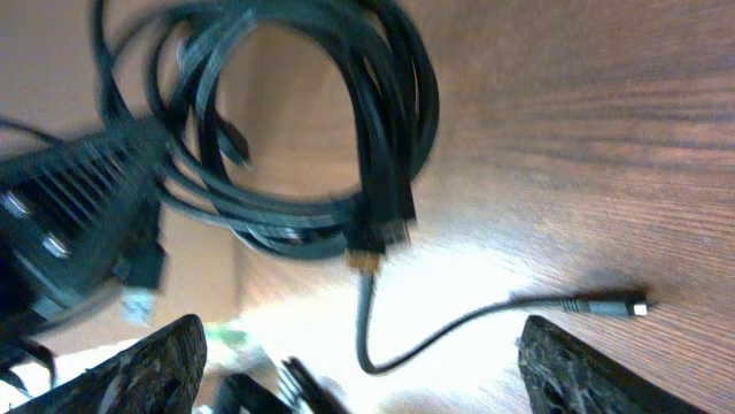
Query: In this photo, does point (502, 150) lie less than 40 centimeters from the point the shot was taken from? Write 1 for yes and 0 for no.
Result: 1
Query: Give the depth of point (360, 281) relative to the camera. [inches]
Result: Somewhere near 15.6 inches.
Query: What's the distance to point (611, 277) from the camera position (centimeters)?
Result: Estimated at 18.6 centimeters.
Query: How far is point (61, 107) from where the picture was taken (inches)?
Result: Somewhere near 27.0 inches.
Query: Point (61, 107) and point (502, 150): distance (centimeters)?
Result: Roughly 80.6 centimeters in a straight line.
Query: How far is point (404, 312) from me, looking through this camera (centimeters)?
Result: Depth: 33.5 centimeters.
